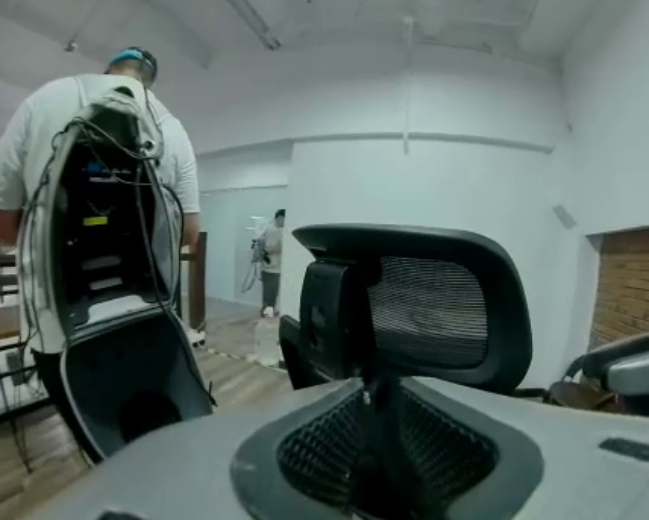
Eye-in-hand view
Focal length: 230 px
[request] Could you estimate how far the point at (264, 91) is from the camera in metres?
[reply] 2.12 meters
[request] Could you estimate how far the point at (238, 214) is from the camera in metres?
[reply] 4.45 meters
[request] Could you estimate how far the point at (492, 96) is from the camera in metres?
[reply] 1.29 meters
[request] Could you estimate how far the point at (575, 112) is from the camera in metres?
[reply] 0.93 meters
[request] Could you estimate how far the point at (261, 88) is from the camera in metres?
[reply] 2.13 meters
